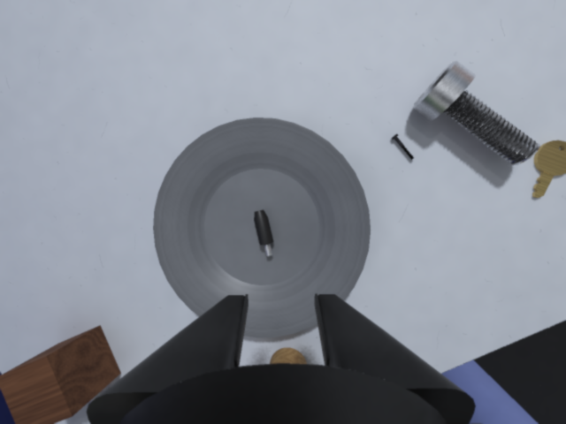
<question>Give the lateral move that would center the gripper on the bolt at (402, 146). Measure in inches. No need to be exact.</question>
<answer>From here, 4 inches to the right.</answer>
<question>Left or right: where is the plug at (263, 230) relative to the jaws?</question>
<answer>Confirmed: left.</answer>
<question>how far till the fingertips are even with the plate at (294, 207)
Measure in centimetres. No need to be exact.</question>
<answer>Looks like 12 centimetres.</answer>
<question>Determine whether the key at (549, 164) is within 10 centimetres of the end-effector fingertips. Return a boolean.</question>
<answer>false</answer>
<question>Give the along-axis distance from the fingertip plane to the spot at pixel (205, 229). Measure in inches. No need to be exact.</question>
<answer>5 inches from the fingertips.</answer>
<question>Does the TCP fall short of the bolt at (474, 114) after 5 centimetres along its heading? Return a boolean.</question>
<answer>true</answer>
